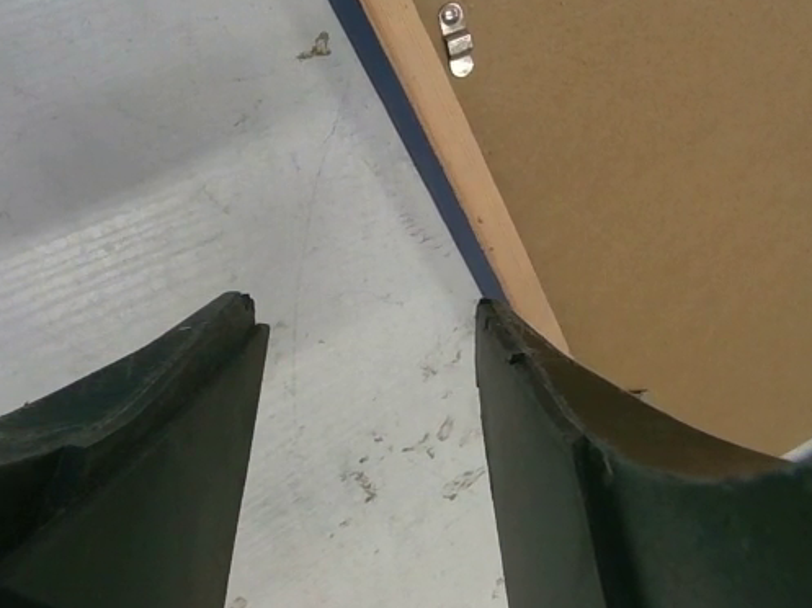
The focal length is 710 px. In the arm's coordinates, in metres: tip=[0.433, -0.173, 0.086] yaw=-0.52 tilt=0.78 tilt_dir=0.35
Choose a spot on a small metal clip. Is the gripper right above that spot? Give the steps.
Small metal clip: pixel (456, 36)
Going straight down, the gripper lands at: (239, 219)
Offset right in the image: about 0.070 m
Offset up in the image: about 0.051 m
Image right, in the arm's axes = (cos(yaw), sin(yaw)) = (cos(-0.52), sin(-0.52)) = (0.868, -0.497)
Image up, in the arm's axes = (-sin(yaw), cos(yaw)) = (0.497, 0.868)
Move = offset right * image right + offset up * image up = 0.070 * (0.868, -0.497) + 0.051 * (0.497, 0.868) = (0.086, 0.009) m
Goal = tip + move = (0.433, -0.173) + (0.086, 0.009) = (0.519, -0.164) m
Distance to move = sqrt(0.086^2 + 0.009^2) = 0.086 m
Lined up (within 0.02 m)? 0.086 >= 0.02, so no
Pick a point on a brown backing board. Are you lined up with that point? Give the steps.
Brown backing board: pixel (770, 98)
Going straight down, the gripper lands at: (239, 219)
Offset right in the image: about 0.222 m
Offset up in the image: about 0.023 m
Image right, in the arm's axes = (cos(yaw), sin(yaw)) = (cos(-0.52), sin(-0.52)) = (0.868, -0.497)
Image up, in the arm's axes = (-sin(yaw), cos(yaw)) = (0.497, 0.868)
Move = offset right * image right + offset up * image up = 0.222 * (0.868, -0.497) + 0.023 * (0.497, 0.868) = (0.204, -0.090) m
Goal = tip + move = (0.433, -0.173) + (0.204, -0.090) = (0.637, -0.263) m
Distance to move = sqrt(0.204^2 + (-0.090)^2) = 0.223 m
Lined up (within 0.02 m)? 0.223 >= 0.02, so no
